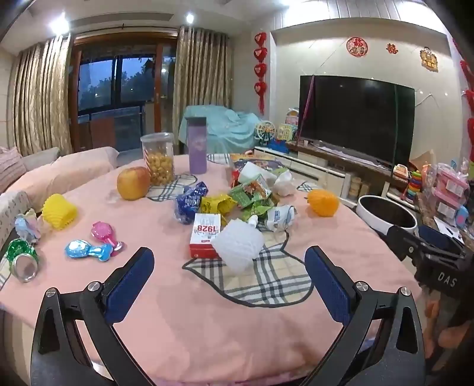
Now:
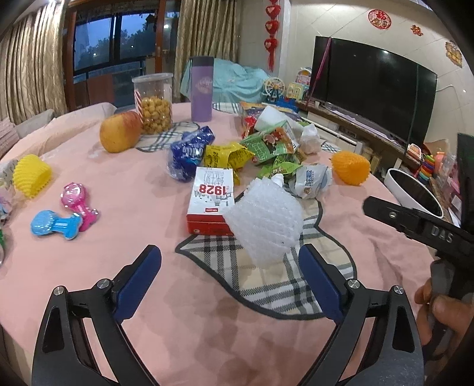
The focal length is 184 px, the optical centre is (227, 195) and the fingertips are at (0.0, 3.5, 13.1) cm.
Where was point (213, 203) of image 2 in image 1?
[207, 237]
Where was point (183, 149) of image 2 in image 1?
[185, 200]
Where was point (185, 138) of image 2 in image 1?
[186, 192]
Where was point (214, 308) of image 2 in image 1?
[206, 301]
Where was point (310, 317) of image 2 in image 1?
[272, 306]
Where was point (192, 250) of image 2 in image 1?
[193, 267]
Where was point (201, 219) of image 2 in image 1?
[198, 247]
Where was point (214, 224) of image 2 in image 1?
[207, 250]
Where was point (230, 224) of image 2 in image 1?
[216, 249]
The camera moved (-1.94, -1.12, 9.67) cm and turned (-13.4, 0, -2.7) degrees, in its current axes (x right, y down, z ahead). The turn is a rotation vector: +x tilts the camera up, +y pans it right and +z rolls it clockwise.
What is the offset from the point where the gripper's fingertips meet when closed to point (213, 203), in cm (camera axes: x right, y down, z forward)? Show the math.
In image 1: (207, 237)
Lens distortion: too large to triangulate
Depth by eye ≈ 18.2 cm
Right of the camera = (x - centre x) * depth / focal length = (213 - 227) * 18.2 / 184 = -1.4 cm
Down from the camera = (y - centre y) * depth / focal length = (203 - 195) * 18.2 / 184 = 0.8 cm
From the fingertips = (right, down, depth) - fingertips = (-1.4, 0.8, 18.2) - (0.0, 3.5, 13.1) = (-1.4, -2.7, 5.1) cm
Would closing now pinch that exact spot? no
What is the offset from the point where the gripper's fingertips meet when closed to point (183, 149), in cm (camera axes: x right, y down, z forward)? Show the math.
In image 1: (185, 200)
Lens distortion: small
Without the rotation = (185, 200) rotated by (13.4, 0, 2.7) degrees = (185, 154)
Shift in y = 154 - 149 = 5 px, too small to triangulate
Depth by eye ≈ 23.7 cm
Right of the camera ≈ -6.0 cm
Down from the camera ≈ -6.2 cm
From the fingertips = (right, down, depth) - fingertips = (-6.0, -6.2, 23.7) - (0.0, 3.5, 13.1) = (-6.0, -9.7, 10.6) cm
Would closing now pinch that exact spot? no
